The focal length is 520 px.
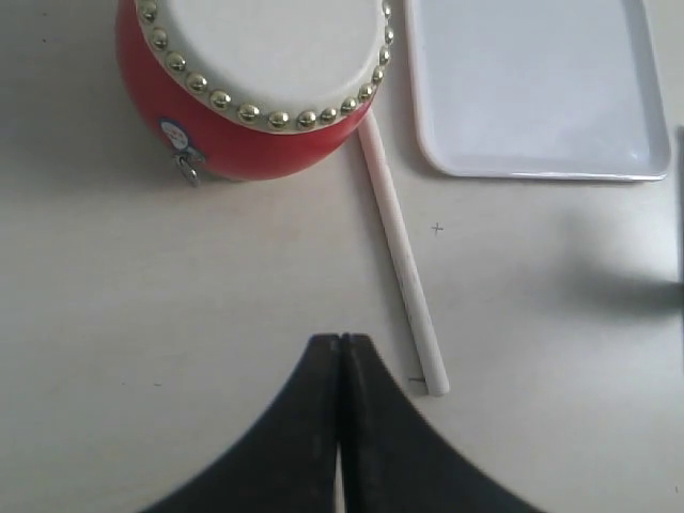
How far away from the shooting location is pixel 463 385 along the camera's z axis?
36.4cm

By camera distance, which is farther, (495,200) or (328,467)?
(495,200)

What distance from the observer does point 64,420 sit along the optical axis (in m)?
0.27

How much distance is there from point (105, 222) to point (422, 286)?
206mm

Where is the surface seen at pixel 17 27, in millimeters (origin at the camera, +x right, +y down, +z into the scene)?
(-181, -115, 298)

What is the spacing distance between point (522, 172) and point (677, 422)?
0.793 ft

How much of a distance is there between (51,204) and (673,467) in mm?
487

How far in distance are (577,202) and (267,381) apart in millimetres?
287

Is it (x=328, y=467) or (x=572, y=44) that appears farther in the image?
(x=572, y=44)

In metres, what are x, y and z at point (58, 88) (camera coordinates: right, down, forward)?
(-0.160, -0.082, 0.301)

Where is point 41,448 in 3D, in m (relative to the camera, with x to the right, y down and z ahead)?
(-0.151, 0.109, 0.268)

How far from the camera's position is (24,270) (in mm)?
279

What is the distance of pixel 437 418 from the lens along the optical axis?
1.157ft

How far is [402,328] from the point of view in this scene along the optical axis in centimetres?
35.5

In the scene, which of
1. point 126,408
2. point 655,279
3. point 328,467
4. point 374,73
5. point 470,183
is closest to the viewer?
point 328,467

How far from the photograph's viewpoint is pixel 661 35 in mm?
506

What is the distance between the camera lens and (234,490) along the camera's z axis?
62mm

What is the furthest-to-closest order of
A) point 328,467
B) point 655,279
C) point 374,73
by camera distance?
point 655,279 > point 374,73 > point 328,467

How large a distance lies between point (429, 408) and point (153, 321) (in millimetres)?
186

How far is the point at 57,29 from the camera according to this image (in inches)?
12.04

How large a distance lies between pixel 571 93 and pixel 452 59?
4.62 inches

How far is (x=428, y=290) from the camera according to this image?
36.7 centimetres

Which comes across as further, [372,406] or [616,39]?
[616,39]
